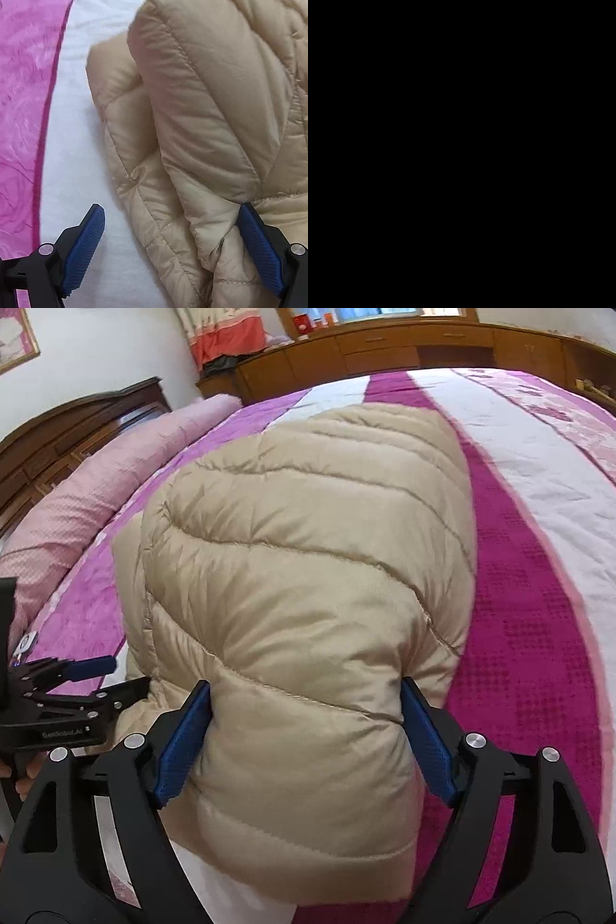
Q1. please estimate depth for the beige quilted puffer jacket at (257, 95)
A: 12.8cm
B: 7.8cm
A1. B

Q2. please estimate depth for the surface at (79, 72)
A: 23.2cm
B: 9.2cm
C: 14.6cm
A2. A

Q3. please estimate depth for the surface at (280, 232)
A: 7.4cm
B: 14.4cm
A3. A

Q4. please estimate depth for the surface at (279, 271)
A: 5.8cm
B: 1.5cm
C: 2.9cm
A4. A

Q5. please estimate depth for the surface at (219, 151)
A: 5.2cm
B: 1.9cm
C: 3.1cm
D: 8.7cm
A5. D

Q6. please estimate depth for the surface at (160, 131)
A: 2.2cm
B: 1.0cm
C: 10.5cm
D: 4.8cm
A6. C

Q7. How far is the beige quilted puffer jacket at (257, 95) from the surface at (219, 151)?
A7. 2.9cm.

